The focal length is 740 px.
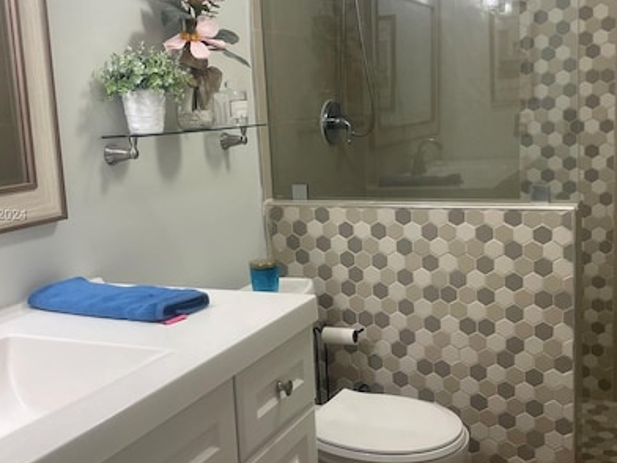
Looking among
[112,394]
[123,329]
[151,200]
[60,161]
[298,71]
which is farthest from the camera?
[298,71]

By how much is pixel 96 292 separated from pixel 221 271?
2.49 ft

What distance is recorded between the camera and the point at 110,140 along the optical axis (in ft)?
5.99

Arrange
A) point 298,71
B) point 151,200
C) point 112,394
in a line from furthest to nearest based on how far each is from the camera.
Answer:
1. point 298,71
2. point 151,200
3. point 112,394

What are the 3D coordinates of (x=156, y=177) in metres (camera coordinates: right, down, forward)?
(-0.41, -0.15, 2.00)

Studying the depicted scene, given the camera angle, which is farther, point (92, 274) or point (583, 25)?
point (583, 25)

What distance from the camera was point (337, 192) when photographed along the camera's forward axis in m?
2.52

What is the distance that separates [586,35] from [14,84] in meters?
2.19

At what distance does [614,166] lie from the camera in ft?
9.47

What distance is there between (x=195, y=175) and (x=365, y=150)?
755 millimetres

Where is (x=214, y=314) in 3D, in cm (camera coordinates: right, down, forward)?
(-18, 16, 145)

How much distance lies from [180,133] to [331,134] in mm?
855

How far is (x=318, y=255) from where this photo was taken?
2.48 m

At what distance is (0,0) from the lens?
1.53 m

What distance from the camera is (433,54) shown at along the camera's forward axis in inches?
106

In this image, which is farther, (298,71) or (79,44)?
(298,71)

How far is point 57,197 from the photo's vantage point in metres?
1.66

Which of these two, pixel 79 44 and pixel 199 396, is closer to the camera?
pixel 199 396

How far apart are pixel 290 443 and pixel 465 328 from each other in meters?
0.95

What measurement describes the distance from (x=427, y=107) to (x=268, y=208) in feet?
2.30

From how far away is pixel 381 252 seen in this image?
237 cm

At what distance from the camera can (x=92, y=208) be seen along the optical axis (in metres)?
1.79

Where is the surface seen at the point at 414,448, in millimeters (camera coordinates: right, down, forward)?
(272, 553, 1886)
